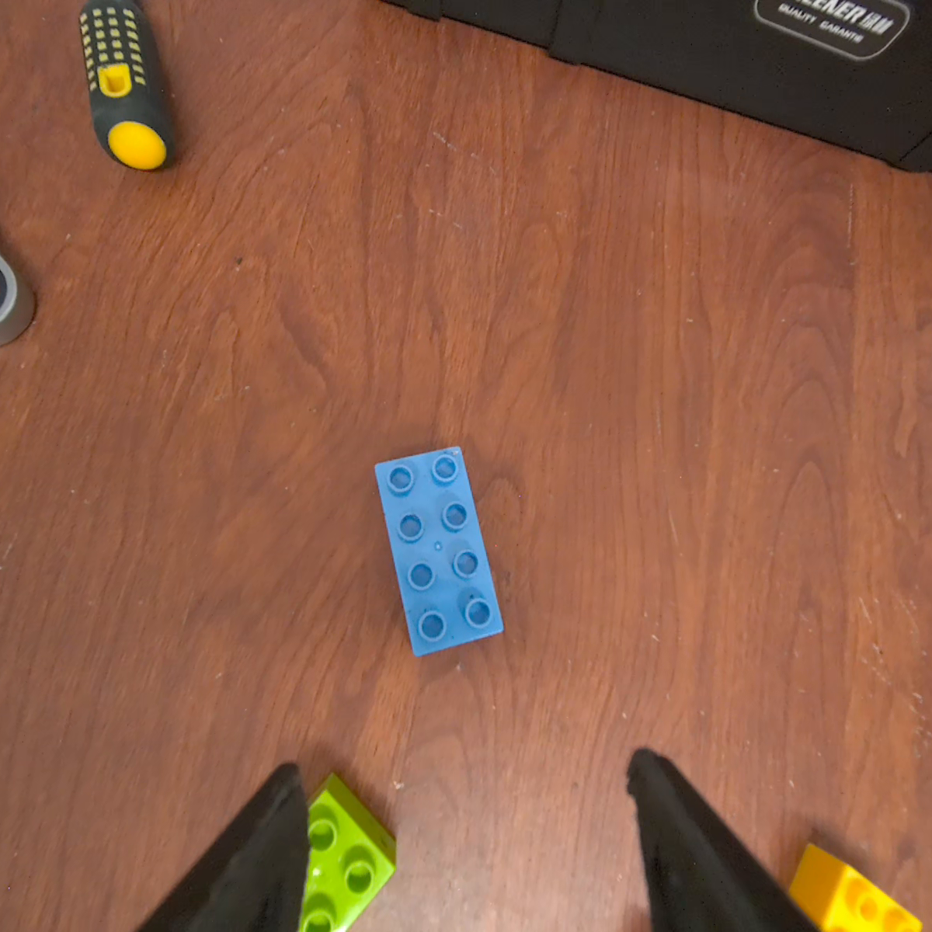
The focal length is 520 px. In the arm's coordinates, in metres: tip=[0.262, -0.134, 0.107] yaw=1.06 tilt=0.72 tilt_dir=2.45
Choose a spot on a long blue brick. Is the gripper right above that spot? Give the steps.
Long blue brick: at (438, 551)
Where the gripper would land: (440, 688)
Gap right in the image ~ -0.002 m
Gap up in the image ~ 0.043 m
Image right, in the arm's axes = (cos(yaw), sin(yaw)) = (cos(1.06), sin(1.06)) = (0.489, 0.872)
Image up, in the arm's axes = (-sin(yaw), cos(yaw)) = (-0.872, 0.489)
Move = gap right * image right + gap up * image up = -0.002 * (0.489, 0.872) + 0.043 * (-0.872, 0.489) = (-0.038, 0.019) m
Target = tip + move = (0.262, -0.134) + (-0.038, 0.019) = (0.224, -0.115) m
Distance to move = sqrt((-0.038)**2 + 0.019**2) = 0.042 m
Lined up (within 0.02 m)? 0.042 >= 0.02, so no
